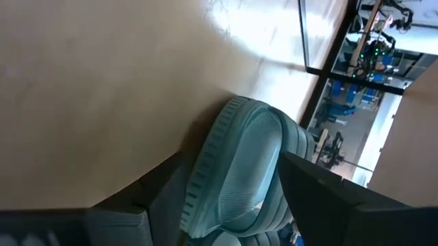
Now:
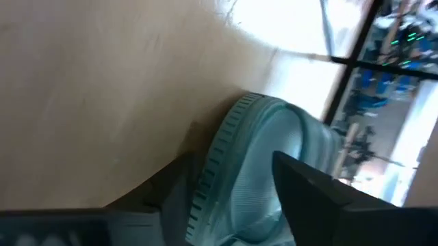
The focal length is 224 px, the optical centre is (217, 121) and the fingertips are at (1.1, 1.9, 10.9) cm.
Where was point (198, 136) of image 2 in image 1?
[195, 133]
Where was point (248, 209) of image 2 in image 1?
[231, 203]
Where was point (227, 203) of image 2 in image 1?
[218, 195]
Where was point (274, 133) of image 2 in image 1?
[258, 133]
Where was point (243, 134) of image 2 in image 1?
[233, 133]
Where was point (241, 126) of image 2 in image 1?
[232, 125]
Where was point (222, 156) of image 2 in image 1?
[216, 151]
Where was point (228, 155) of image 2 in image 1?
[221, 150]
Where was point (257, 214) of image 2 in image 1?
[240, 208]
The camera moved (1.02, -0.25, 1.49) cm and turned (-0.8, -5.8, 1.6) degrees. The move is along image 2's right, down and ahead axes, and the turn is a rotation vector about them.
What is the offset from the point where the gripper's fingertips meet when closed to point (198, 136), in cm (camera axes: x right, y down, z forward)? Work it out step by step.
Same point in image 1: (195, 133)
Lens distortion: small
Without the rotation = (195, 133) rotated by (0.8, 5.8, -1.6) degrees = (218, 130)
Disparity in x = 218 - 198 = 20 px
Pixels from centre = 218 - 217 = 1 px
Depth = (focal length * move right - pixels from centre * move ahead) / disparity = (224 * 1.02 - 1 * 1.49) / 20 = (228.48 - 1.49) / 20 = 226.99 / 20 = 11.3 cm
Right of the camera = (x - centre x) * depth / focal length = (198 - 217) * 11.3 / 224 = -1.0 cm
Down from the camera = (y - centre y) * depth / focal length = (136 - 121) * 11.3 / 224 = 0.8 cm
Offset = (right, down, depth) - fingertips = (-1.0, 0.8, 11.3) - (1.1, 1.9, 10.9) = (-2.1, -1.1, 0.4) cm
Between the fingers? maybe
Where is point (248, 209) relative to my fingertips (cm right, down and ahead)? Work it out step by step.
Same point in image 1: (231, 203)
Lens distortion: small
Without the rotation = (231, 203) rotated by (0.8, 5.8, -1.6) degrees = (256, 200)
Disparity in y = 200 - 209 = -9 px, too small to triangulate
Depth ≈ 12.8 cm
Right of the camera = (x - centre x) * depth / focal length = (248 - 217) * 12.8 / 224 = 1.8 cm
Down from the camera = (y - centre y) * depth / focal length = (209 - 121) * 12.8 / 224 = 5.0 cm
Offset = (right, down, depth) - fingertips = (1.8, 5.0, 12.8) - (1.1, 1.9, 10.9) = (0.7, 3.1, 1.9) cm
Between the fingers? no
